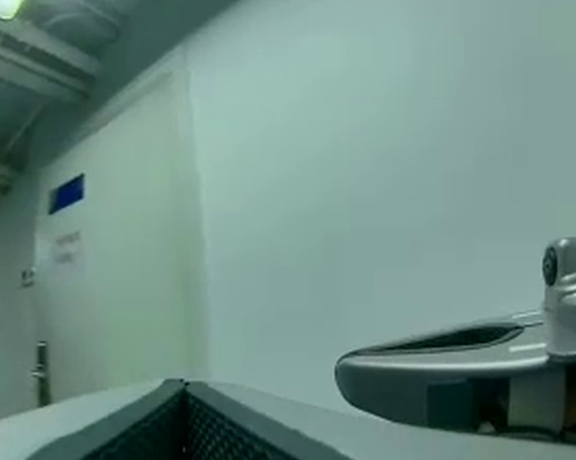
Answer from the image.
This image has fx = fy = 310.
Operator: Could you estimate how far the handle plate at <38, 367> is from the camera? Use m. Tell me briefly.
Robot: Seen from the camera, the handle plate at <38, 367> lies at a depth of 0.926m.
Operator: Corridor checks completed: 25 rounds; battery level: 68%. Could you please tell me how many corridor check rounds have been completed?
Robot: 25 corridor check rounds have been completed.
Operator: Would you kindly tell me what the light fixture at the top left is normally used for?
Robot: It is normally used to light up the space.
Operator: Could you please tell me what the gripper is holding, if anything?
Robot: I can't see the gripper holding any object in this view.
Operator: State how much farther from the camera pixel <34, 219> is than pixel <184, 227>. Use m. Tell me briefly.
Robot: Subtracting the depth of pixel <184, 227> from that of pixel <34, 219> gives 0.480m.
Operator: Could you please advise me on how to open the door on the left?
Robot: Grip the handle on the door's left side and work it gently, without forcing it if it is locked.
